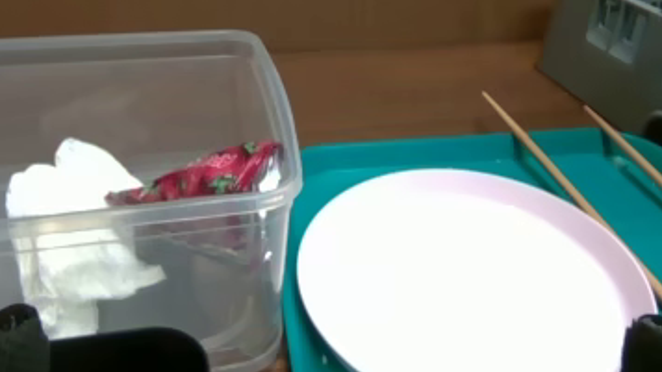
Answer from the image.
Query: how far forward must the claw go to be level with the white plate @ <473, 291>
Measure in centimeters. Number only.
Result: 18.7
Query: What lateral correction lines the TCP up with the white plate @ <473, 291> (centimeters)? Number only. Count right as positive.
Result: 7.5
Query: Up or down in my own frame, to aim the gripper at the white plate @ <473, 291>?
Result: down
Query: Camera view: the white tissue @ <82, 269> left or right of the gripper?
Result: left
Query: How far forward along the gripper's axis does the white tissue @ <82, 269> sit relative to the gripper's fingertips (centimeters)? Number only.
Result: 11.8
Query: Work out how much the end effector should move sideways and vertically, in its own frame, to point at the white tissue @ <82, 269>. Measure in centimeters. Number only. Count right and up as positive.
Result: (-10.1, -8.4)
